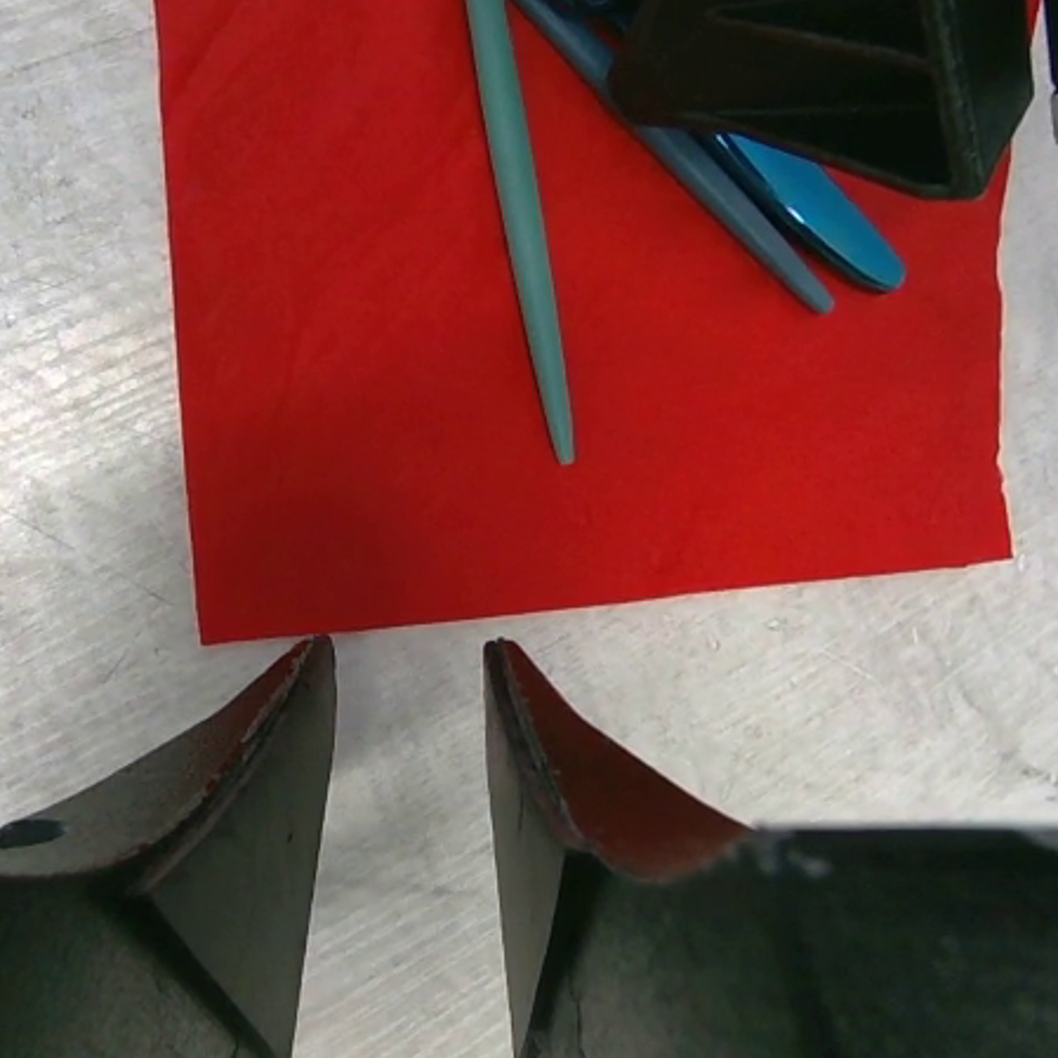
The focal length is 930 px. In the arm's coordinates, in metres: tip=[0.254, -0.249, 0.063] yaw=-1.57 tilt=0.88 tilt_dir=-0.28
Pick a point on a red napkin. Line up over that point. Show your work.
Red napkin: pixel (378, 481)
Where the gripper would land: (351, 620)
Offset right in the image ≈ 0.006 m
Offset up in the image ≈ 0.029 m
Image right, in the arm's axes = (cos(yaw), sin(yaw)) = (cos(-1.57), sin(-1.57)) = (0.001, -1.000)
Image up, in the arm's axes = (-sin(yaw), cos(yaw)) = (1.000, 0.001)
Move = offset right · image right + offset up · image up = 0.006 · (0.001, -1.000) + 0.029 · (1.000, 0.001) = (0.029, -0.006) m
New position = tip + move = (0.254, -0.249) + (0.029, -0.006) = (0.283, -0.255) m
Distance to move = √(0.029² + (-0.006)²) = 0.030 m
Already lined up (within 0.02 m)? 0.030 ≥ 0.02, so no
